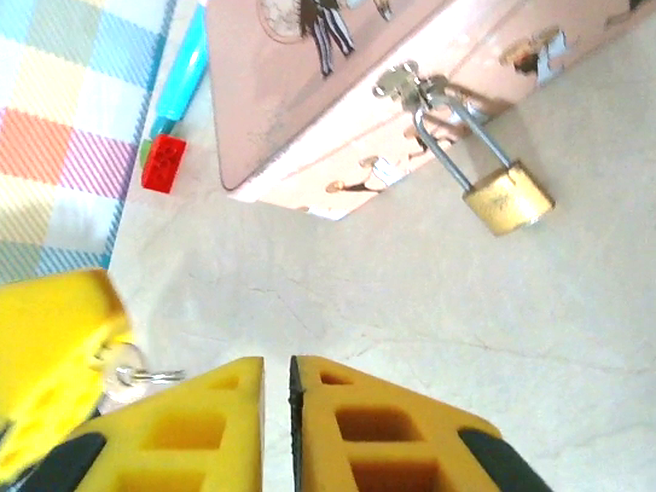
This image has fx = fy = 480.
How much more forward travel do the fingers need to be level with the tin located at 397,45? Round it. about 13 cm
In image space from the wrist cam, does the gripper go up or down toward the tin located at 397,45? up
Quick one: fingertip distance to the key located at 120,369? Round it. about 6 cm
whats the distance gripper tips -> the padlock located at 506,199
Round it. about 16 cm
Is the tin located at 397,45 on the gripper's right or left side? right
